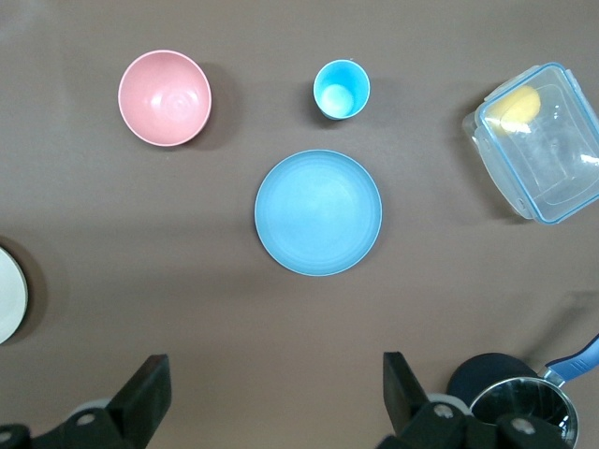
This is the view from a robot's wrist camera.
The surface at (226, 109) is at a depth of 57.2 centimeters.
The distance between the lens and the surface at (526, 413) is 54.9 centimeters.
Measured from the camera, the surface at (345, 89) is 56.2 centimeters away.
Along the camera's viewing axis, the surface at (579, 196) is 51.7 centimeters out.
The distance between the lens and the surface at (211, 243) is 59.8 centimeters.
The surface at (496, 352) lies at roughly 61.7 centimeters from the camera.
